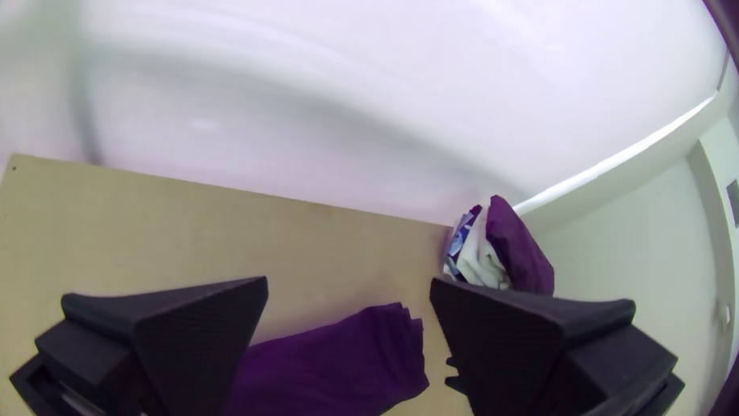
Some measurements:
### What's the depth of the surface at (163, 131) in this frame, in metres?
0.35 m.

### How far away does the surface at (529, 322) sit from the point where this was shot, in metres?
0.05 m.

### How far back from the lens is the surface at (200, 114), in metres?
0.35 m.

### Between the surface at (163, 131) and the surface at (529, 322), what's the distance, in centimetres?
50 cm.

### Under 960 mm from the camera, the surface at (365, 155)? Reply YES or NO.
YES.

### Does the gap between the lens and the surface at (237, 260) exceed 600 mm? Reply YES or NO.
NO.

